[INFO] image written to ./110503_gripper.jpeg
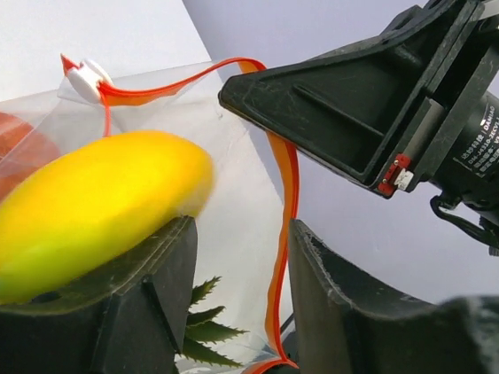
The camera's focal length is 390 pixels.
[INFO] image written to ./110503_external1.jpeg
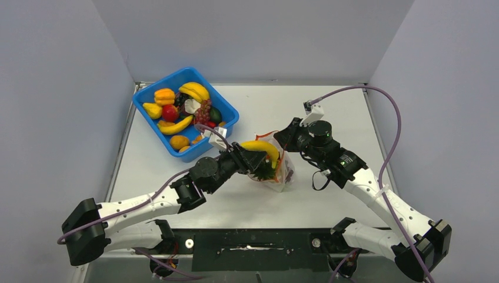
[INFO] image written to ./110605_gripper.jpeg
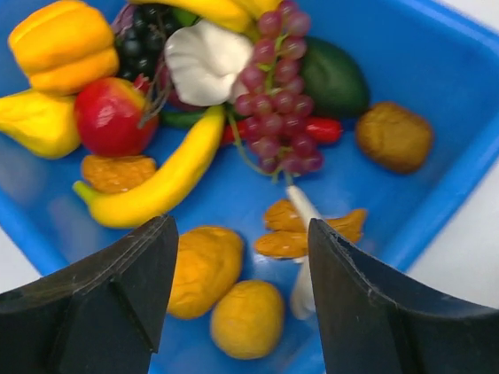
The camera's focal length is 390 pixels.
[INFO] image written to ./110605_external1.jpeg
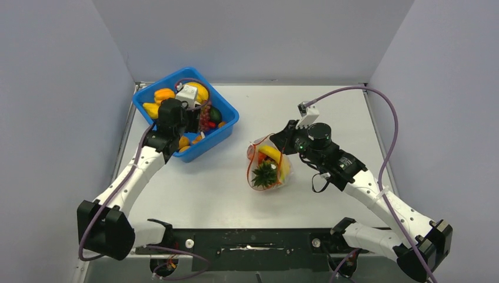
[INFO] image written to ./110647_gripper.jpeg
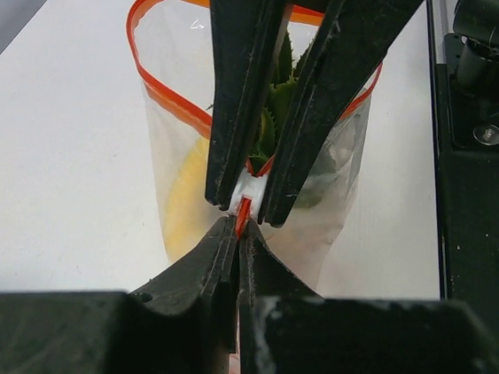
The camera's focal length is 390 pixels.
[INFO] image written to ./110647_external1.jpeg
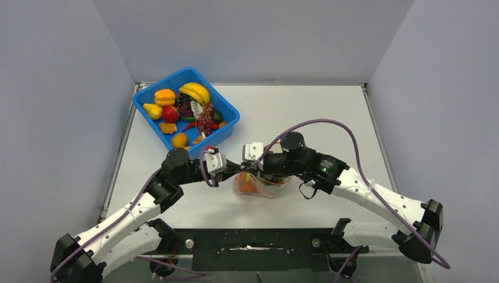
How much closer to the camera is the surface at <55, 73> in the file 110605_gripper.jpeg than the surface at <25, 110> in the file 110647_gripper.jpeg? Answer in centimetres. 23.5 centimetres
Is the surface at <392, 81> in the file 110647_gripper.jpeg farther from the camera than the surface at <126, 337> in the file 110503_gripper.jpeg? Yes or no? yes
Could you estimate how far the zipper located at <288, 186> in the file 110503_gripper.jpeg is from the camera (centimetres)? 21.2 centimetres
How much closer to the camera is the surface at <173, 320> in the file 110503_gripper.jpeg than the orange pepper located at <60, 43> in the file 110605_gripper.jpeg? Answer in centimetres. 21.4 centimetres
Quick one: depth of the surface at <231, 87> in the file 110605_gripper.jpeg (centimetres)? 31.5 centimetres
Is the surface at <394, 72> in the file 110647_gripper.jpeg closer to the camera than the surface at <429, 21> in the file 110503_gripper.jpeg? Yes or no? no
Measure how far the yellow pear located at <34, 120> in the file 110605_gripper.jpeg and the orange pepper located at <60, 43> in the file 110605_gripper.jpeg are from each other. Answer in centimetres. 8.0 centimetres
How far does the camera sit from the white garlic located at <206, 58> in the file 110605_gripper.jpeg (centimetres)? 31.6 centimetres
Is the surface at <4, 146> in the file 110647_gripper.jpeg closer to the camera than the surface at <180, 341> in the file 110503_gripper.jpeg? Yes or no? no
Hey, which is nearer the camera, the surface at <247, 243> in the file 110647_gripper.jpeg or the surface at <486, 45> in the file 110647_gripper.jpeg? the surface at <247, 243> in the file 110647_gripper.jpeg
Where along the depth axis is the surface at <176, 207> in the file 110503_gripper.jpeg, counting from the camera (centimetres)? 15.9 centimetres
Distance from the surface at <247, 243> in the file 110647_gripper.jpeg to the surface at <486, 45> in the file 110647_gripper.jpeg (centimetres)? 38.0 centimetres
